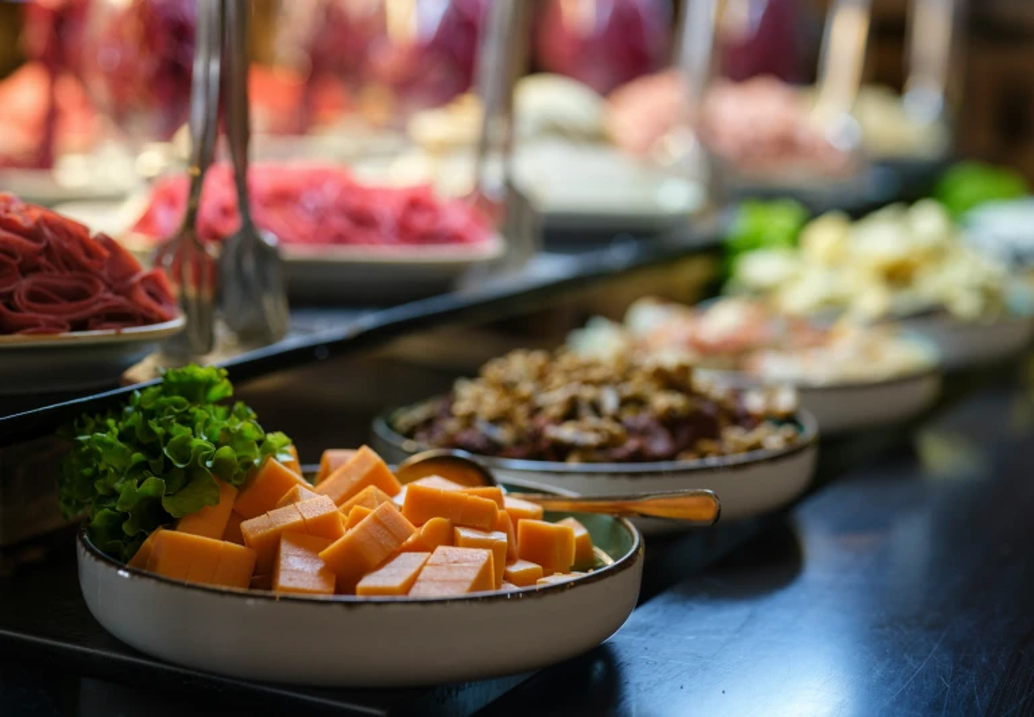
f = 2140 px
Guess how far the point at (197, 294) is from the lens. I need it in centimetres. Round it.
Approx. 105 cm

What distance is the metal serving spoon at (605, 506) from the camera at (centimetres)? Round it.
Approx. 94 cm

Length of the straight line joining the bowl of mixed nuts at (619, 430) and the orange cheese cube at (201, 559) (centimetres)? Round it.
Approx. 34 cm

